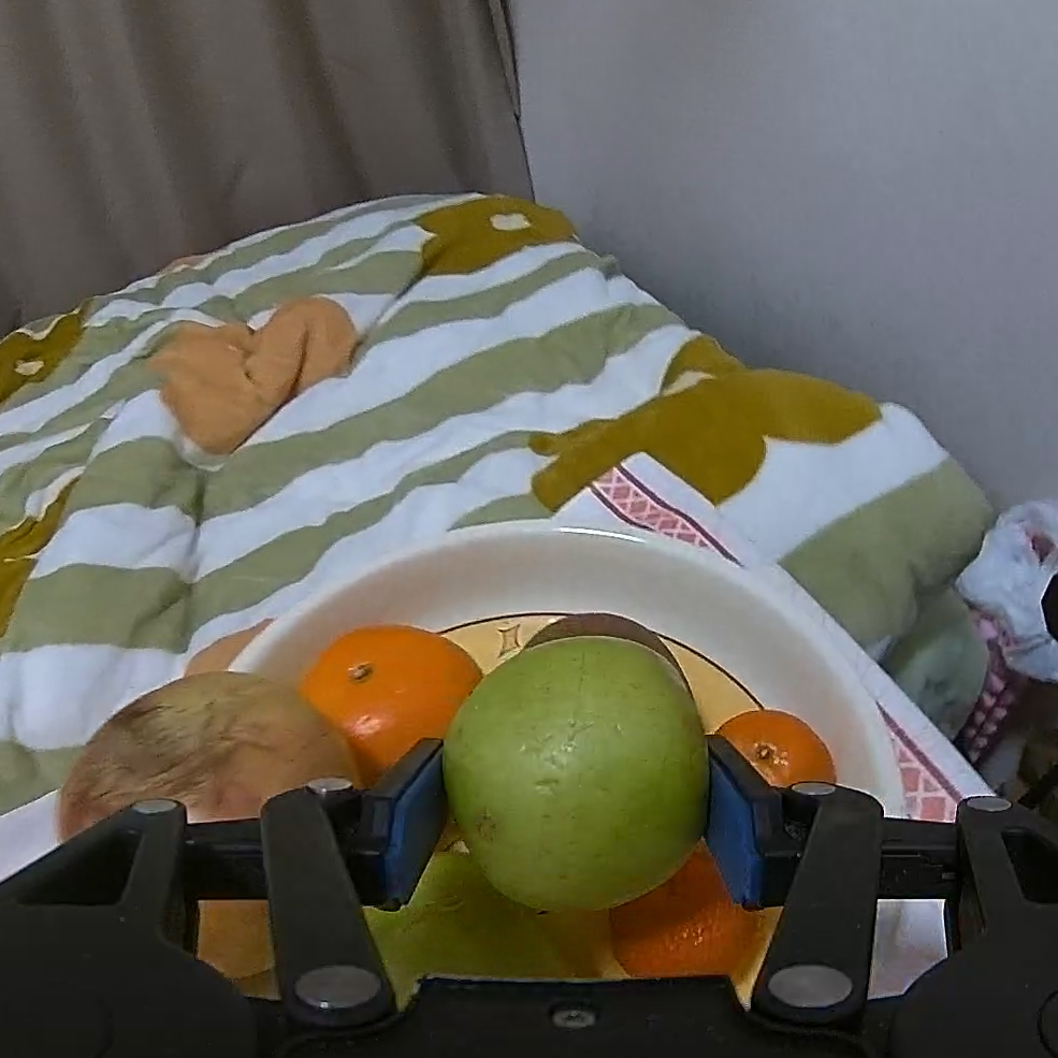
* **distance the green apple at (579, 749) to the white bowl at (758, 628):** 0.131m.
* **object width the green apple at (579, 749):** 0.044m.
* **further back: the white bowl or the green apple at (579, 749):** The white bowl.
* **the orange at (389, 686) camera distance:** 0.208m.
